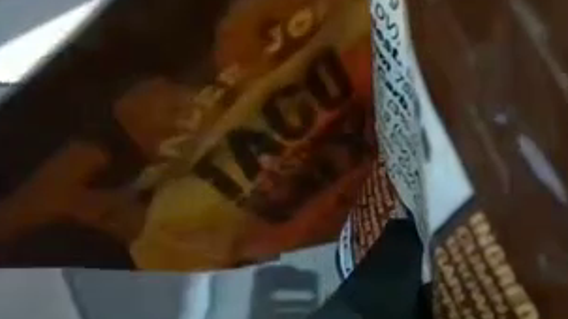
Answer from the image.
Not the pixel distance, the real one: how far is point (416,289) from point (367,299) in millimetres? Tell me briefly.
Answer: Looks like 8 mm.
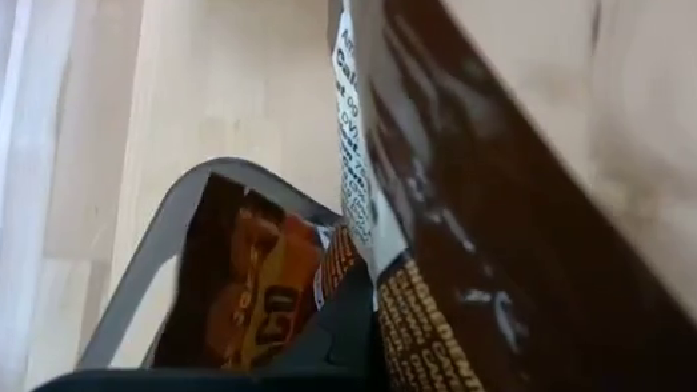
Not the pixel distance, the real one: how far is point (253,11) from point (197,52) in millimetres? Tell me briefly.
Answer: Looks like 38 mm.
